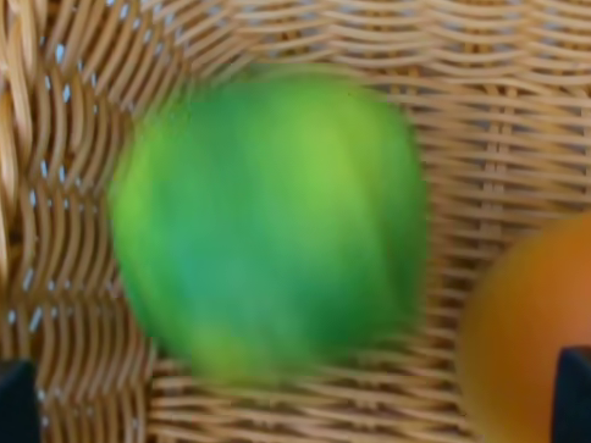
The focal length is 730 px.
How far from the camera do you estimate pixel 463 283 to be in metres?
0.210

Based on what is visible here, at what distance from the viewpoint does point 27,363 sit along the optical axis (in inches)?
4.48

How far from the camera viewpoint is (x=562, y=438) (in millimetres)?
118

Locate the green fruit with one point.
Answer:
(271,226)

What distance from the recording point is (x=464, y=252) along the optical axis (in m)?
0.211

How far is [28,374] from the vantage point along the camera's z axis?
0.114 meters
